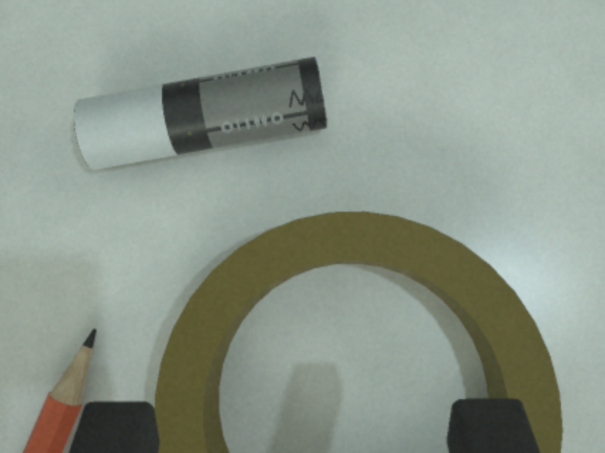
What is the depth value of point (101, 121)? About 18.7 centimetres.
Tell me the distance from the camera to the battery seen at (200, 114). About 18.6 centimetres.
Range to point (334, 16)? About 20.9 centimetres.
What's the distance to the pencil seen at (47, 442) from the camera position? About 19.0 centimetres.
